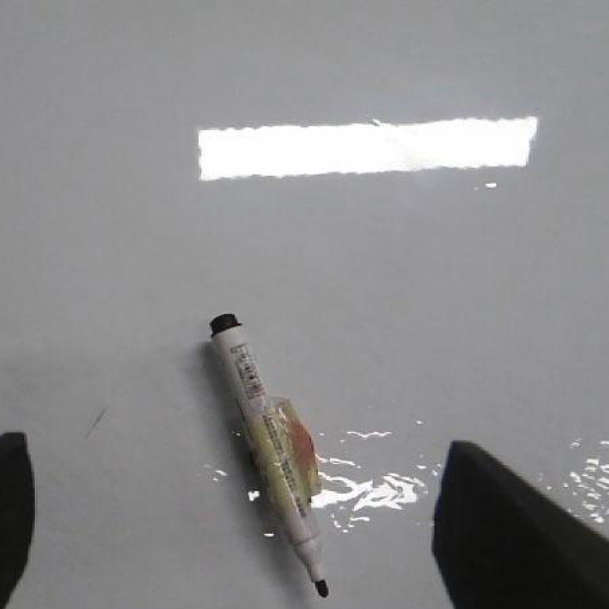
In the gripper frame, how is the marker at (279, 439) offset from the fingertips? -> 0.8 inches right, then 3.7 inches down, then 6.2 inches forward
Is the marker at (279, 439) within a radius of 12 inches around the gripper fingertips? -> yes
